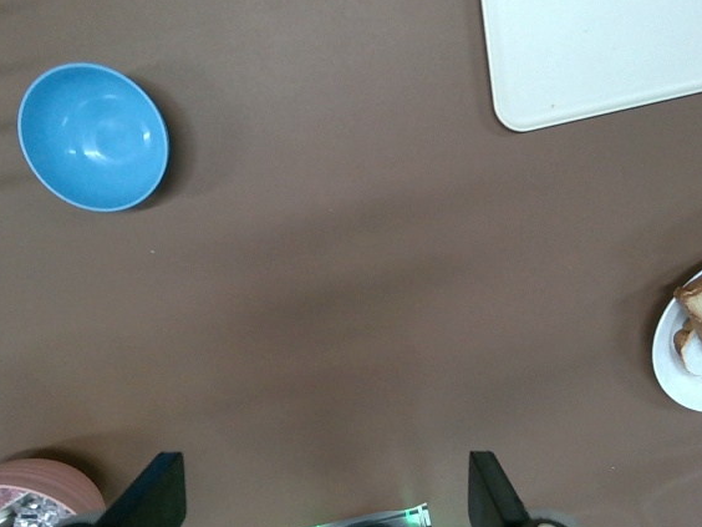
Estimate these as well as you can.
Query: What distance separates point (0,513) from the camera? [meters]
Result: 0.567 m
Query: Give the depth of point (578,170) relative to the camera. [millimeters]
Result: 541 mm
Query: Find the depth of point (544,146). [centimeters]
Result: 53.2 cm
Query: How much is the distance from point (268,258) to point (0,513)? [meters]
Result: 0.443 m
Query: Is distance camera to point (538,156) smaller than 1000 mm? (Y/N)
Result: Y
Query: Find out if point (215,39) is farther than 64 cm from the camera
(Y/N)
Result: N
